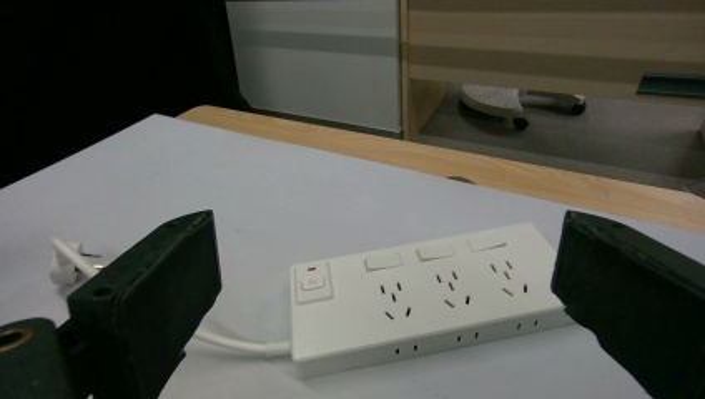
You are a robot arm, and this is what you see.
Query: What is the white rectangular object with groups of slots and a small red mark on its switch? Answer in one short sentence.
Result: It is a power strip.
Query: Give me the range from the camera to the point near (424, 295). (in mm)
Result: 265
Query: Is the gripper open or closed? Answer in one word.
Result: Open
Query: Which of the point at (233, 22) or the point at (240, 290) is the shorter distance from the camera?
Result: point at (240, 290)
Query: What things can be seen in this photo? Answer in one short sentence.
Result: A white power strip with its cord and plug on a pale-topped table, two dark gripper fingers, and part of a wheeled chair base in the background.
